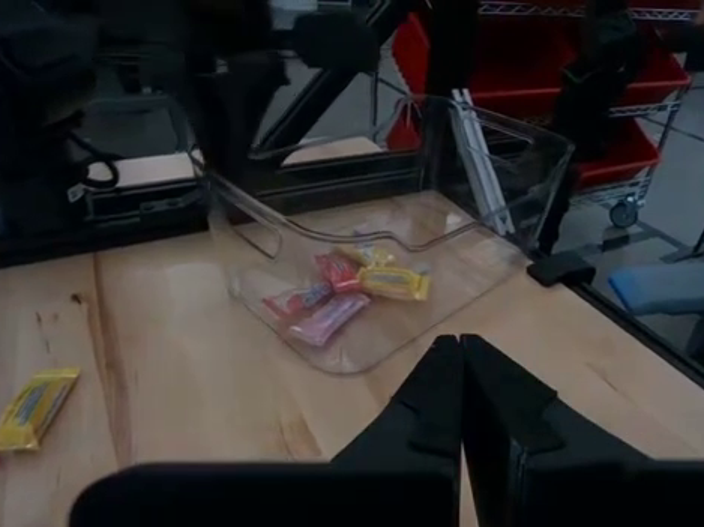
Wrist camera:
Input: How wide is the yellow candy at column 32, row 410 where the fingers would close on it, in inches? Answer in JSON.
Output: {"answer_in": 0.9}
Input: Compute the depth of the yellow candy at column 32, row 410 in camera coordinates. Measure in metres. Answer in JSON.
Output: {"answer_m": 0.251}
